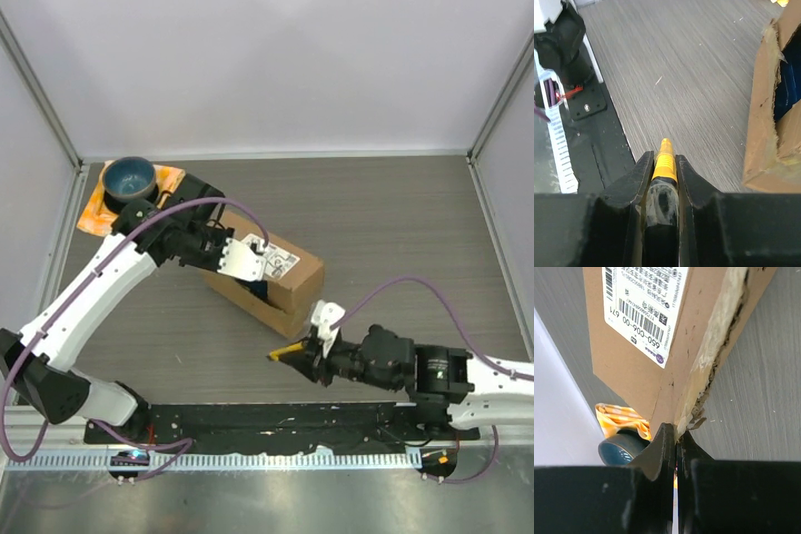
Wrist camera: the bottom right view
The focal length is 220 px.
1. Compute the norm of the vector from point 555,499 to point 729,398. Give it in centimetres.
About 37.7 cm, straight-line.
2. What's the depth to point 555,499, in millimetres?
Approximately 32 mm.
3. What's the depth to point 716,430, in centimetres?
Approximately 44.3 cm.
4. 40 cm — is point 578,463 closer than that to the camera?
No.
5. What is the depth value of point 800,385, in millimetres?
About 312 mm.
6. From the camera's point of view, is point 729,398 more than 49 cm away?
No.
